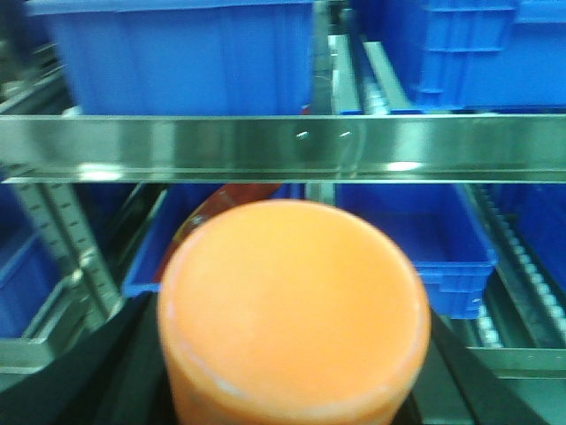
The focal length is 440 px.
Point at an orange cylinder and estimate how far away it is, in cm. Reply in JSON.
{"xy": [294, 312], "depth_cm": 7.6}
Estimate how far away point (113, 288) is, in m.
0.919
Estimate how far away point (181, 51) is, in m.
0.523
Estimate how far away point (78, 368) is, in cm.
7.4
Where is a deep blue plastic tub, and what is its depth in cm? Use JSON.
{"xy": [431, 220], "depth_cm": 118.2}
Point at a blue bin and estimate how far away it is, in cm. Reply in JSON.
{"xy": [138, 57], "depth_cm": 53.0}
